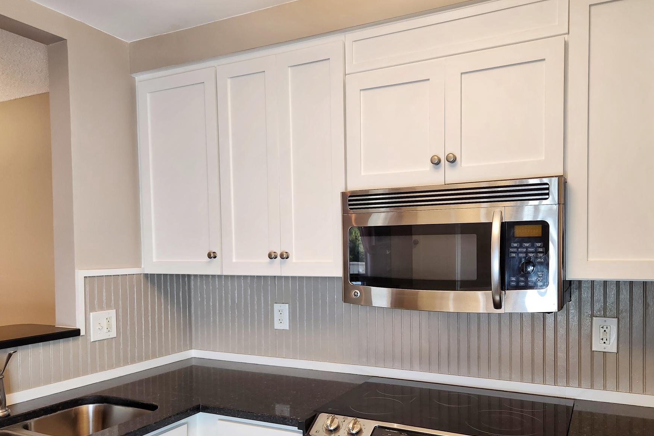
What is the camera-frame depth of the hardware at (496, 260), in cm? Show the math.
Edges: (496, 209), (497, 310)
Physical span across the line of sight ≈ 30.4 cm
Apparent span = √((497 − 496)² + (310 − 209)²) = 101 px
Focal length ≈ 510 px
Depth = focal length × physical span ÷ apparent span = 510 × 30.4 ÷ 101 = 153.5 cm
